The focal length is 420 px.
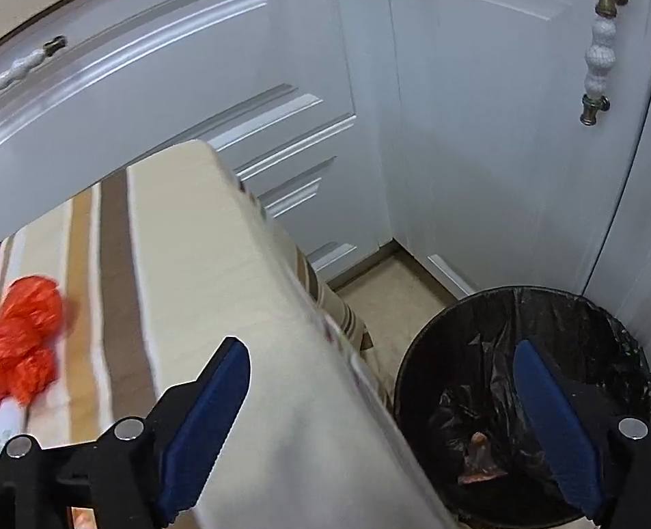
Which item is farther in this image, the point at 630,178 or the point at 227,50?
the point at 227,50

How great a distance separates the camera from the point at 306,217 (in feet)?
2.31

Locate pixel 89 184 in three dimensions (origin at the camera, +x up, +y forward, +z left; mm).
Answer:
(93, 466, 301)

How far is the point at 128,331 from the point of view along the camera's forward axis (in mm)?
221

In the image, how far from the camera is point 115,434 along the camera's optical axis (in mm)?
75

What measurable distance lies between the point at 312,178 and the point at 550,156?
0.38 meters

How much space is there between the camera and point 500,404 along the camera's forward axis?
0.43 meters

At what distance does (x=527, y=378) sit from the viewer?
100 mm

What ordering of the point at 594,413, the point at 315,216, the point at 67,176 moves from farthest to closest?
the point at 315,216 → the point at 67,176 → the point at 594,413

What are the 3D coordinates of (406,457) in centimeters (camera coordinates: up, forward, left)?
(-8.7, 17.4, -3.4)

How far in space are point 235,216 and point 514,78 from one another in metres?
0.29

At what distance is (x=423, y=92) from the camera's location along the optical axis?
49.9 cm

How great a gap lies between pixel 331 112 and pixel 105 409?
1.709 feet

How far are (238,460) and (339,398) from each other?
53 millimetres

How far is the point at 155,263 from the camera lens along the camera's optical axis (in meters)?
0.25

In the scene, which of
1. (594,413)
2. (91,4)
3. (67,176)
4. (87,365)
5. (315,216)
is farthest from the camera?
(315,216)

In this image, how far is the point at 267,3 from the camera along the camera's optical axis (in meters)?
0.44

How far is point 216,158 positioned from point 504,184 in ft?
1.07

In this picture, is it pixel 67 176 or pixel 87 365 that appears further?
pixel 67 176

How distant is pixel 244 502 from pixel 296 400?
2.03 inches

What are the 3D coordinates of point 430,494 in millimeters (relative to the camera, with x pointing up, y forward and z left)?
(-101, 160, -42)

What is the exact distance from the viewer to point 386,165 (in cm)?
70.8
